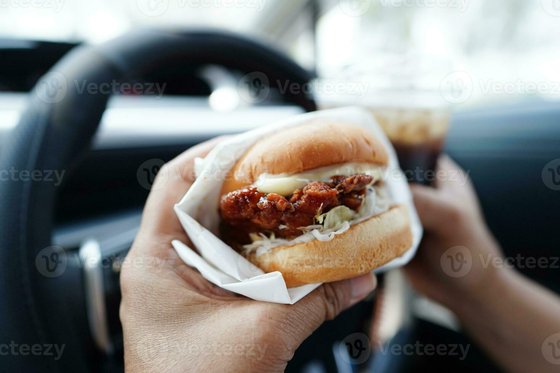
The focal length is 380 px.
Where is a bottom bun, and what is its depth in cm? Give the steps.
Location: (341, 251)
Endpoints: (264, 271), (411, 232)
Apparent size = sqrt((411 - 264)^2 + (271 - 232)^2) = 152 px
True size: about 9.0 cm
Depth = focal length * true size / apparent size = 380 * 9.0 / 152 = 22.5 cm
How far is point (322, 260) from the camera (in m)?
0.219
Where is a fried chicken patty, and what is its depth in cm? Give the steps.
Location: (288, 209)
Endpoints: (223, 222), (370, 182)
Apparent size = sqrt((370 - 223)^2 + (222 - 182)^2) = 152 px
True size: about 9.1 cm
Depth = focal length * true size / apparent size = 380 * 9.1 / 152 = 22.8 cm
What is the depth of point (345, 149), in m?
0.227
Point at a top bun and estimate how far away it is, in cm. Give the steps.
Location: (306, 151)
Endpoints: (232, 169), (376, 138)
Apparent size = sqrt((376 - 232)^2 + (169 - 138)^2) = 147 px
True size: about 8.8 cm
Depth = focal length * true size / apparent size = 380 * 8.8 / 147 = 22.7 cm
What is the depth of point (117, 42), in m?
0.258
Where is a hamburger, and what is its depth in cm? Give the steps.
Location: (313, 204)
Endpoints: (221, 195), (407, 214)
Apparent size = sqrt((407 - 221)^2 + (214 - 195)^2) = 187 px
True size: about 11.2 cm
Depth = focal length * true size / apparent size = 380 * 11.2 / 187 = 22.8 cm
